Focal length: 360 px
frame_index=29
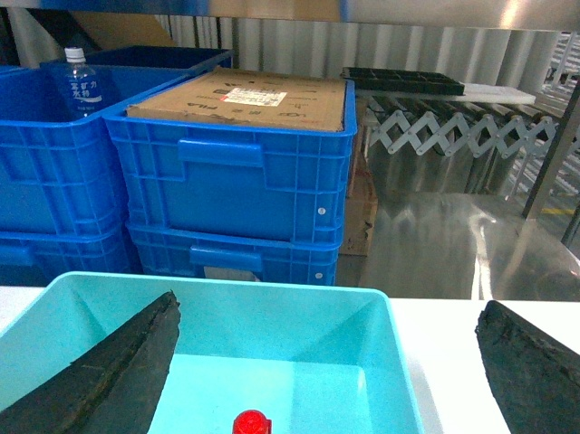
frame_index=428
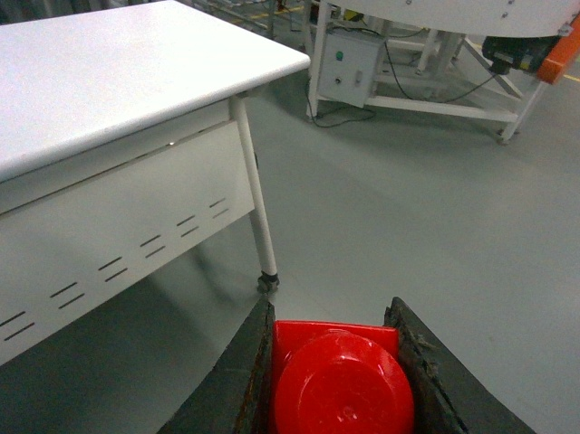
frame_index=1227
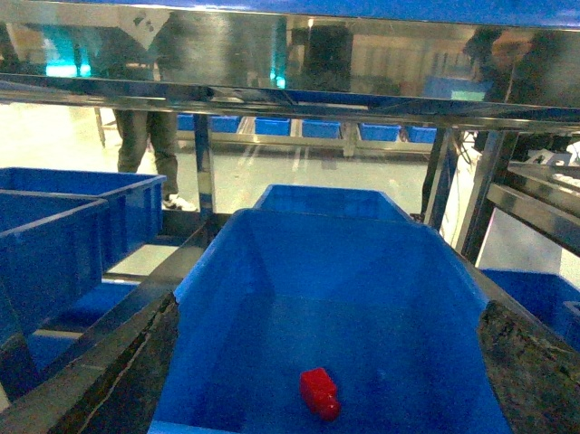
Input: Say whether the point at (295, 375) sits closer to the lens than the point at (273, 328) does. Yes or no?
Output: yes
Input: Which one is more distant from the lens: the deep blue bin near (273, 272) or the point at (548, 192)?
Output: the point at (548, 192)
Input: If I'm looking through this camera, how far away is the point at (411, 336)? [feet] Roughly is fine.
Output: 2 ft
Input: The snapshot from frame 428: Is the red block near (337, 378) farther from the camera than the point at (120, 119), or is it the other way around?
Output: the point at (120, 119)
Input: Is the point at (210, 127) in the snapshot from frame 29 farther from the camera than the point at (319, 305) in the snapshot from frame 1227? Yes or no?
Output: no
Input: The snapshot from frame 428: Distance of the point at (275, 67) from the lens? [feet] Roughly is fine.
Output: 2 ft
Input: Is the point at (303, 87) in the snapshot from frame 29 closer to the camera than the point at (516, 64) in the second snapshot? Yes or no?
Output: yes
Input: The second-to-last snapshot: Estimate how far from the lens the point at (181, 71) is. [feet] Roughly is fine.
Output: 2 ft
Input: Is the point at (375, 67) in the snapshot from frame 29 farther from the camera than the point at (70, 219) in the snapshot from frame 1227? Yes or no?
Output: yes
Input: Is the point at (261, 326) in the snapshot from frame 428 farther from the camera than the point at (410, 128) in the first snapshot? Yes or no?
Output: no
